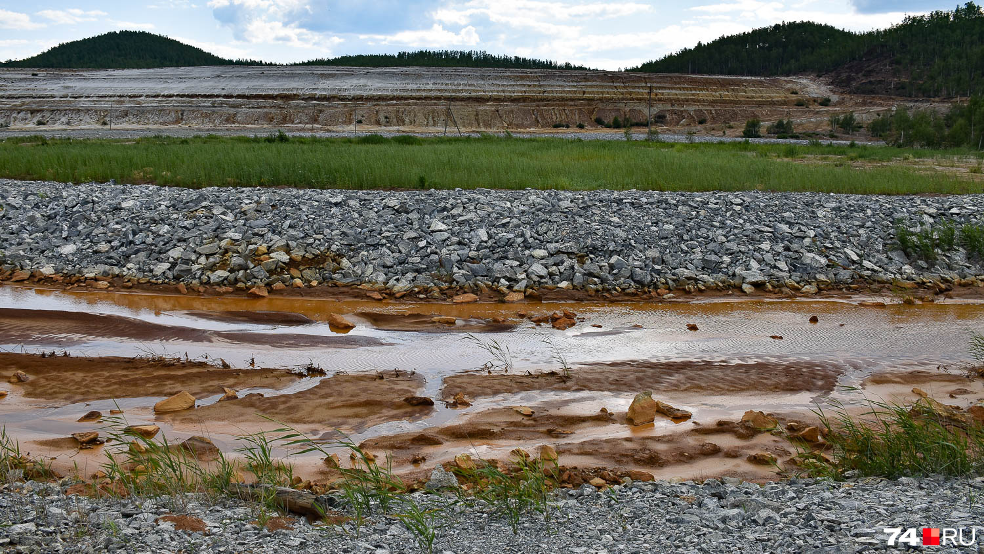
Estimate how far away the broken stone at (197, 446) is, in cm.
557.4
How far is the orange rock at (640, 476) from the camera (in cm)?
505.9
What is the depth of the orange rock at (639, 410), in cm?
634.4
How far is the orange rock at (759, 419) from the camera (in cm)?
619.5
